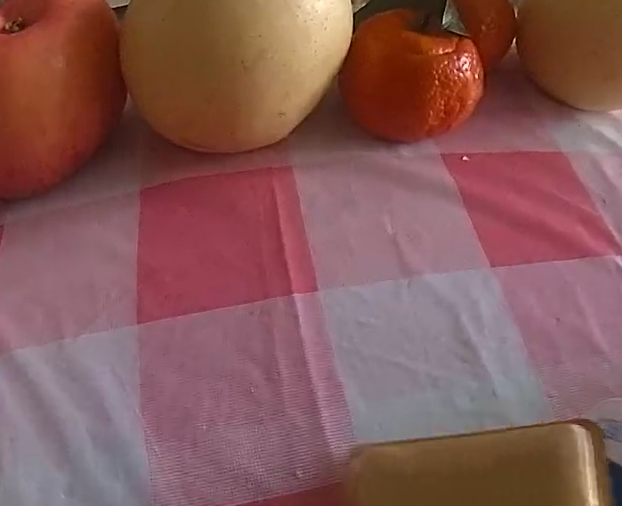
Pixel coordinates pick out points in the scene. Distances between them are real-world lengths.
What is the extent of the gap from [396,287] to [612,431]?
7.7 centimetres

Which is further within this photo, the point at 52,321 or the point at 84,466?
the point at 52,321

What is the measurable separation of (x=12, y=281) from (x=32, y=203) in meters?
0.035

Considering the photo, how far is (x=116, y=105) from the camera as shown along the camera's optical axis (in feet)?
0.609

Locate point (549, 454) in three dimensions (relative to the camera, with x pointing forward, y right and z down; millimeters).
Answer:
(95, 46, 39)

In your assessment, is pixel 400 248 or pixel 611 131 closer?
pixel 400 248

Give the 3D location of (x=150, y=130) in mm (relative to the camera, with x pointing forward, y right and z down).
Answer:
(210, -65, -50)

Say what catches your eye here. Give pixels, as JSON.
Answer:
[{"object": "red apple", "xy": [33, 83]}]

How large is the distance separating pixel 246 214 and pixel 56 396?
0.082 metres

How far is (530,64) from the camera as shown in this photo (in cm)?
22.8

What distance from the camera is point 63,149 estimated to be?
175 millimetres

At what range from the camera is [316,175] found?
0.633 feet

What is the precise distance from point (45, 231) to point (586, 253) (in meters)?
0.190

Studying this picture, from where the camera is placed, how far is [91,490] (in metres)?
0.124

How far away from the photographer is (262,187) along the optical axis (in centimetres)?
18.9

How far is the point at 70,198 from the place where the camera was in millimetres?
189

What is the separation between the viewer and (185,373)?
0.475 feet

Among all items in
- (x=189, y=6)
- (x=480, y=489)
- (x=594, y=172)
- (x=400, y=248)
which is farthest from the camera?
(x=594, y=172)
